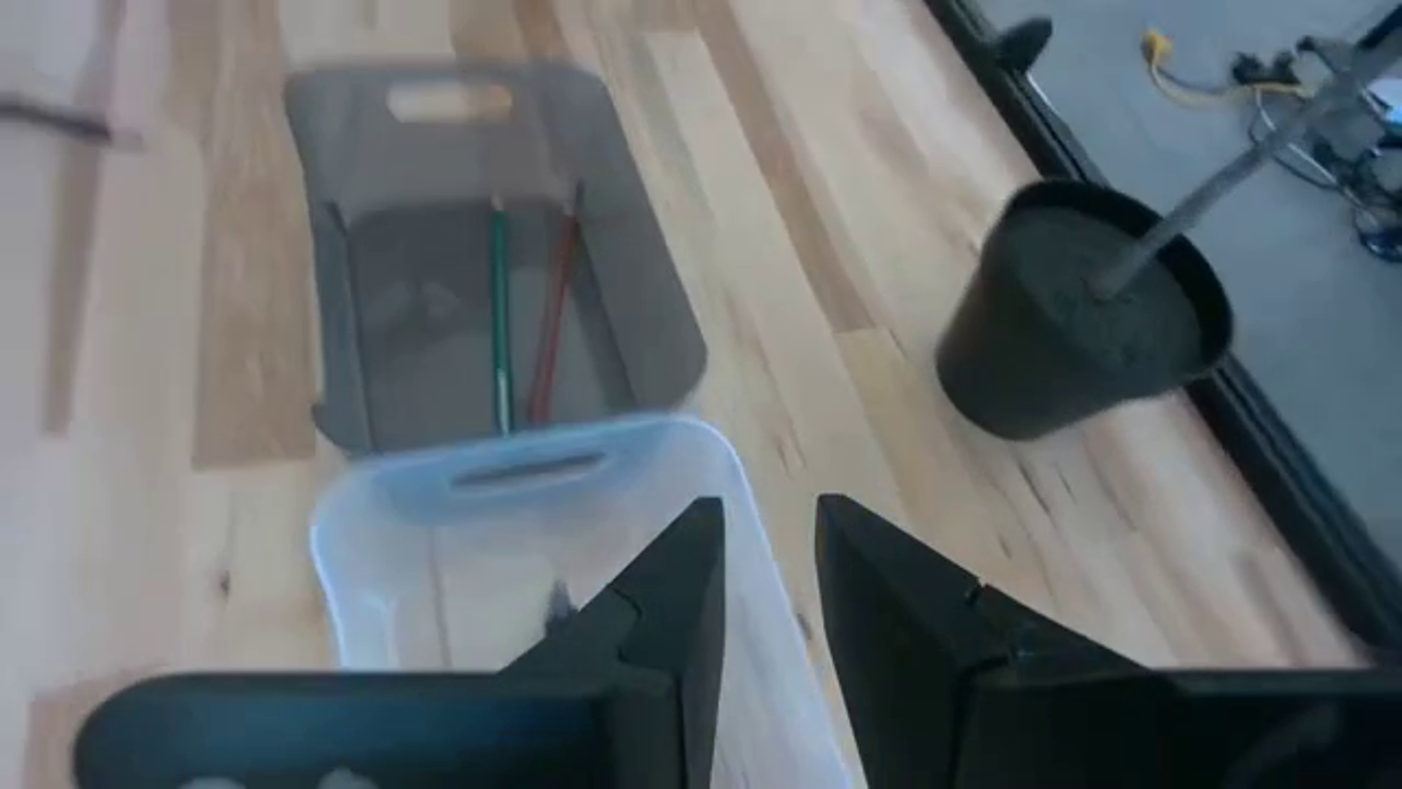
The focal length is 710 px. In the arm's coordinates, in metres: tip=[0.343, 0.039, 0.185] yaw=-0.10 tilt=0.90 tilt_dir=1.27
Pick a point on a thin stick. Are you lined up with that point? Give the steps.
Thin stick: at (1337, 95)
Going straight down, the gripper lands at: (602, 690)
Gap right in the image ≈ 0.224 m
Gap up in the image ≈ 0.180 m
Image right, in the arm's axes = (cos(yaw), sin(yaw)) = (cos(-0.10), sin(-0.10)) = (0.995, -0.100)
Image up, in the arm's axes = (-sin(yaw), cos(yaw)) = (0.100, 0.995)
Move = gap right * image right + gap up * image up = 0.224 * (0.995, -0.100) + 0.180 * (0.100, 0.995) = (0.241, 0.157) m
New position = tip + move = (0.343, 0.039) + (0.241, 0.157) = (0.584, 0.196) m
Distance to move = sqrt(0.241^2 + 0.157^2) = 0.288 m
Lined up (within 0.02 m)? 0.288 >= 0.02, so no
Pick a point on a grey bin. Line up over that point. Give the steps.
Grey bin: at (406, 178)
Going straight down, the gripper lands at: (602, 690)
Gap right in the image ≈ -0.120 m
Gap up in the image ≈ 0.241 m
Image right, in the arm's axes = (cos(yaw), sin(yaw)) = (cos(-0.10), sin(-0.10)) = (0.995, -0.100)
Image up, in the arm's axes = (-sin(yaw), cos(yaw)) = (0.100, 0.995)
Move = gap right * image right + gap up * image up = -0.120 * (0.995, -0.100) + 0.241 * (0.100, 0.995) = (-0.095, 0.252) m
New position = tip + move = (0.343, 0.039) + (-0.095, 0.252) = (0.248, 0.291) m
Distance to move = sqrt((-0.095)^2 + 0.252^2) = 0.269 m
Already lined up (within 0.02 m)? 0.269 >= 0.02, so no
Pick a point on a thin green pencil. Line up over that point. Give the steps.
Thin green pencil: at (504, 397)
Going straight down, the gripper lands at: (602, 690)
Gap right in the image ≈ -0.055 m
Gap up in the image ≈ 0.125 m
Image right, in the arm's axes = (cos(yaw), sin(yaw)) = (cos(-0.10), sin(-0.10)) = (0.995, -0.100)
Image up, in the arm's axes = (-sin(yaw), cos(yaw)) = (0.100, 0.995)
Move = gap right * image right + gap up * image up = -0.055 * (0.995, -0.100) + 0.125 * (0.100, 0.995) = (-0.042, 0.130) m
New position = tip + move = (0.343, 0.039) + (-0.042, 0.130) = (0.301, 0.169) m
Distance to move = sqrt((-0.042)^2 + 0.130^2) = 0.137 m
Already lined up (within 0.02 m)? 0.137 >= 0.02, so no
